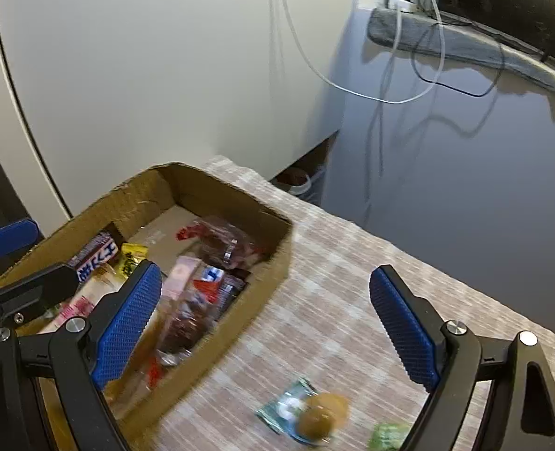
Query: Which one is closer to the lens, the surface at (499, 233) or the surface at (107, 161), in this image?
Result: The surface at (107, 161)
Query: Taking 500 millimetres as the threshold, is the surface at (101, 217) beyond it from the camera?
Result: No
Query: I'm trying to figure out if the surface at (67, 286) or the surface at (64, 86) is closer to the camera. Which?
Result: The surface at (67, 286)
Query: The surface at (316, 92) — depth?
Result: 533 millimetres
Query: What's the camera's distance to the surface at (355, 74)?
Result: 577 millimetres
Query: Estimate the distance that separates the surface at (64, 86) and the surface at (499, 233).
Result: 832 millimetres
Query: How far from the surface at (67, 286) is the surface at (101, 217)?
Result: 161 millimetres
